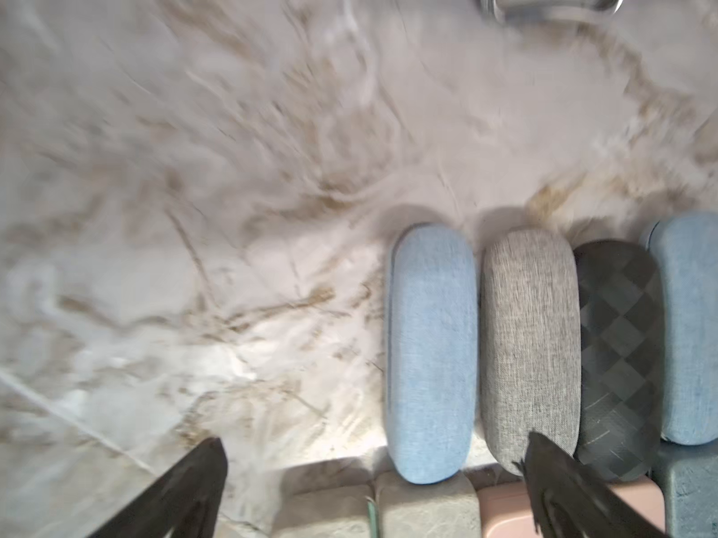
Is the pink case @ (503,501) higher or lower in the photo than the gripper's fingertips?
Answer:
In the photo, the pink case @ (503,501) appears lower than the gripper's fingertips.
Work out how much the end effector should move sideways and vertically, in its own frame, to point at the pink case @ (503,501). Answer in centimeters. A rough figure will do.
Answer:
Aligning the claw with the pink case @ (503,501) in the gripper's frame takes 9 centimeters right and 14 centimeters down.
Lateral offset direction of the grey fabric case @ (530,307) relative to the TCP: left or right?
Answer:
Right for the grey fabric case @ (530,307).
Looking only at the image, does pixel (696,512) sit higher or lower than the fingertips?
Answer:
Pixel (696,512) is lower in the image.
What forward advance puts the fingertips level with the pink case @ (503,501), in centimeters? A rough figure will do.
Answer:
6 centimeters.
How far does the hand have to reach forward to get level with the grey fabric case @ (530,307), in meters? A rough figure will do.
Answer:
Roughly 0.10 meters.
